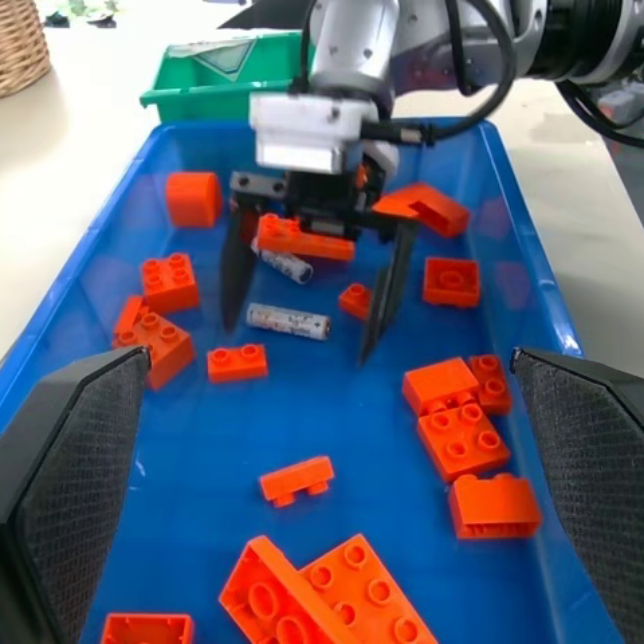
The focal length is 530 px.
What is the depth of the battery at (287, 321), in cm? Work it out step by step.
Real size ≈ 4.6 cm
Edges: (246, 314), (329, 329)
Apparent size = sqrt((329 - 246)^2 + (329 - 314)^2) = 84 px
Distance = focal length * real size / apparent size = 530 * 4.6 / 84 = 29.0 cm
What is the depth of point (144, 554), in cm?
21.2
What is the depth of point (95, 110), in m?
0.55
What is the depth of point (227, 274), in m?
0.29
